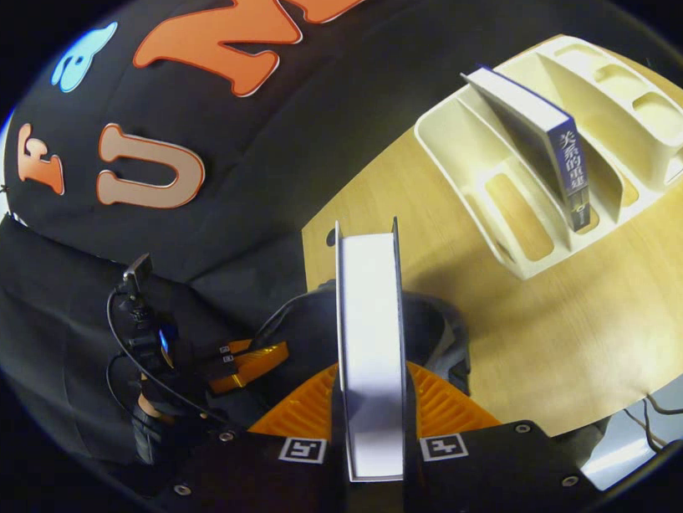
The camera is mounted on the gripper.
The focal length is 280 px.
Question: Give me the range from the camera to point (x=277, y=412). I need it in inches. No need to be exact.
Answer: About 4 inches from the camera.

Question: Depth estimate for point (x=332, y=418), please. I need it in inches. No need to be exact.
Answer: Its depth is about 4 inches.

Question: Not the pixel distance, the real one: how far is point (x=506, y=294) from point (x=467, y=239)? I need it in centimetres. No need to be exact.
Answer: Roughly 13 centimetres in a straight line.

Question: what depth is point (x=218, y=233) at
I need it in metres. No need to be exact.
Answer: Looks like 0.71 metres.

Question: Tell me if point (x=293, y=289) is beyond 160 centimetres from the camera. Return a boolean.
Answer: false

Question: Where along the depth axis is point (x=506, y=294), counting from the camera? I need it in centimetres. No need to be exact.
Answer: Point (x=506, y=294) sits about 35 centimetres away.

